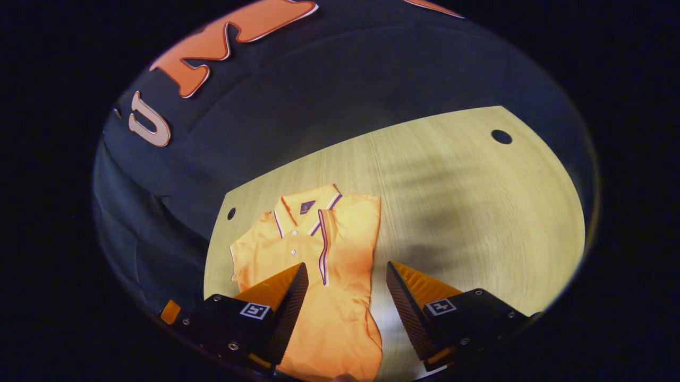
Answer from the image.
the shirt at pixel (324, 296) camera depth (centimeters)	22.6
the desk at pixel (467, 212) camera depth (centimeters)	20.3
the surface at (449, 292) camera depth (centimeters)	7.5
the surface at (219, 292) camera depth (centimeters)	32.7
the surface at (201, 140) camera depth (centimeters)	34.1
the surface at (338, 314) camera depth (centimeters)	19.9
